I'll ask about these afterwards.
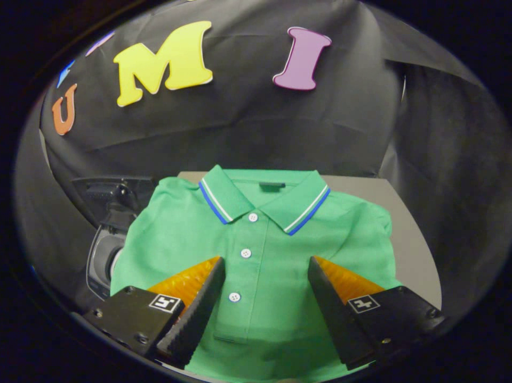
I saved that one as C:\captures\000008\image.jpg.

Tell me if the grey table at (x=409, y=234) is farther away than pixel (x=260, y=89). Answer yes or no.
no

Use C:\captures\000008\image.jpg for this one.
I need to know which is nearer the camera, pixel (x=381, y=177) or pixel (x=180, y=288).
pixel (x=180, y=288)

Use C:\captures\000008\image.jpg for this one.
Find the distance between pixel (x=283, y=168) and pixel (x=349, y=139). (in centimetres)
approx. 28.4 centimetres

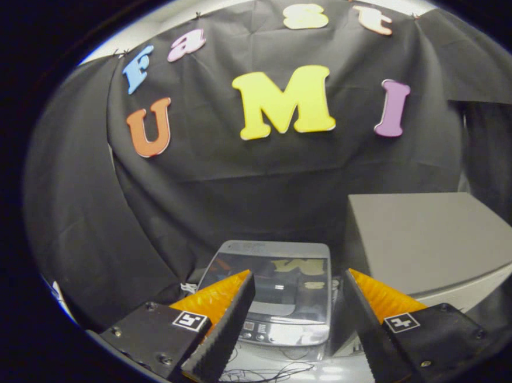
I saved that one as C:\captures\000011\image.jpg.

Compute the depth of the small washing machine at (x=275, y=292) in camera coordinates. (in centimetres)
approx. 38.9 centimetres

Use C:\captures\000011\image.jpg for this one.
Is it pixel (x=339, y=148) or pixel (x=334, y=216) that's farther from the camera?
pixel (x=334, y=216)

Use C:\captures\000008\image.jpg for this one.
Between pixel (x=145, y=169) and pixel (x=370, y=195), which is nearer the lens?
pixel (x=370, y=195)

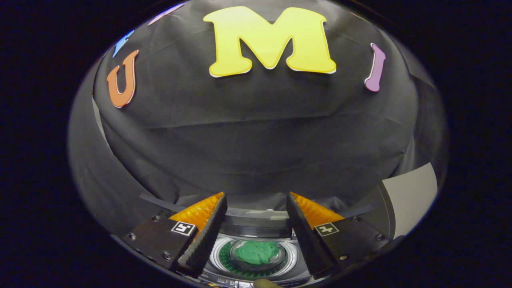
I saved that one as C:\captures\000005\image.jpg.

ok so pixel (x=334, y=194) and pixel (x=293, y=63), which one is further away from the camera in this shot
pixel (x=334, y=194)

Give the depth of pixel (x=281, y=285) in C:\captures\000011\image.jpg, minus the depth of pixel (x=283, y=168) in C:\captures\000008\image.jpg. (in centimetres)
-25.5 centimetres

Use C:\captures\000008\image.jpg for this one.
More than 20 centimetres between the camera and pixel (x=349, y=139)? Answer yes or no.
yes

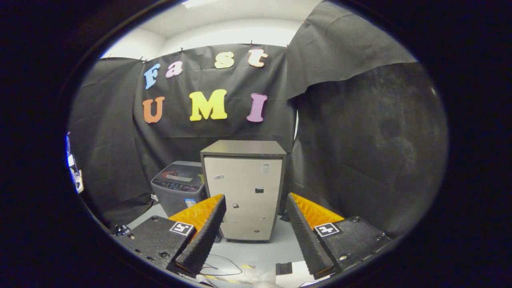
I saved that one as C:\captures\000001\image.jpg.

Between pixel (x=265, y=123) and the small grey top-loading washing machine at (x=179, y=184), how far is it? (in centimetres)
approx. 89.6 centimetres

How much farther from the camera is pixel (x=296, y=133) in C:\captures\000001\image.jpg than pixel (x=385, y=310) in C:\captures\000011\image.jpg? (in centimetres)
105.9 centimetres

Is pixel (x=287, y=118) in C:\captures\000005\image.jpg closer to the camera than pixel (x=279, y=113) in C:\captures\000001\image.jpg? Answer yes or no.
yes

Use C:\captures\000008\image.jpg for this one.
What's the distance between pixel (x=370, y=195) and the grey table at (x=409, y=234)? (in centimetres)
approx. 7.9 centimetres

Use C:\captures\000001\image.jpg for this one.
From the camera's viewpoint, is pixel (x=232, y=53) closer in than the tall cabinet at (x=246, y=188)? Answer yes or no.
no

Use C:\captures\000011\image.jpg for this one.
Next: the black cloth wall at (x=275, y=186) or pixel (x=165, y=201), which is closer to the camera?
the black cloth wall at (x=275, y=186)

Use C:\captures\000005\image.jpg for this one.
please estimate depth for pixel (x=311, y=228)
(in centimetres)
approx. 7.3 centimetres

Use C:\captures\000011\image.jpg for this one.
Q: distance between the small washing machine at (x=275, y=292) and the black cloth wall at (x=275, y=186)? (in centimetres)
approx. 47.9 centimetres

